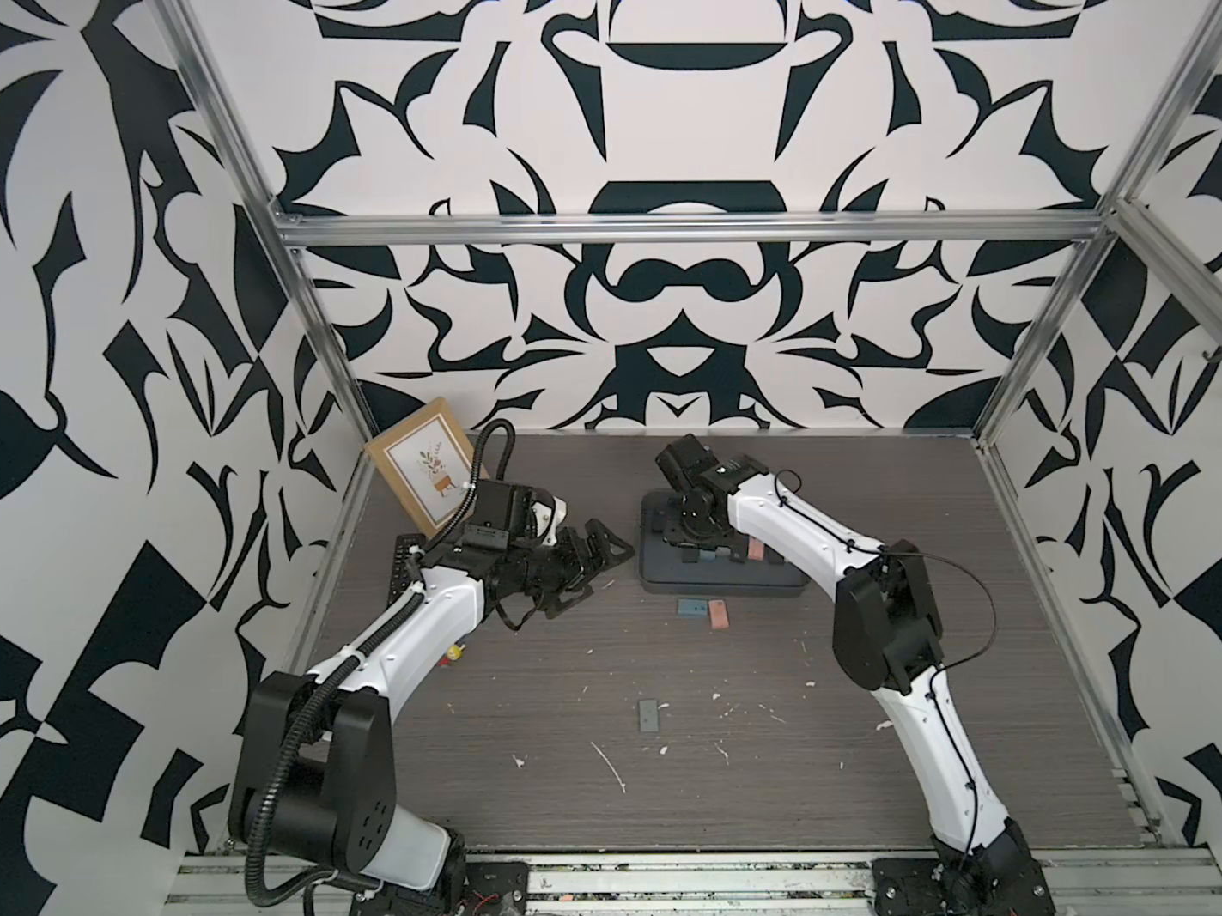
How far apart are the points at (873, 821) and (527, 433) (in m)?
0.843
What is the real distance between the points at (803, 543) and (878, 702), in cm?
18.3
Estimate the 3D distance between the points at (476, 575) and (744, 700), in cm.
46.3
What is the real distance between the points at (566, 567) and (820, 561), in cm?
29.7
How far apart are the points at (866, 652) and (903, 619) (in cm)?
5.2
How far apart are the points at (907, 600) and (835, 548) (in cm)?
9.2
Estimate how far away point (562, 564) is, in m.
0.770
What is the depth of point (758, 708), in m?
0.904
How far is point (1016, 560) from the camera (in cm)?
105.9
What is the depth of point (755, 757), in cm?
85.9
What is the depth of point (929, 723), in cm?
63.9
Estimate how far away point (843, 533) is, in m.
0.661
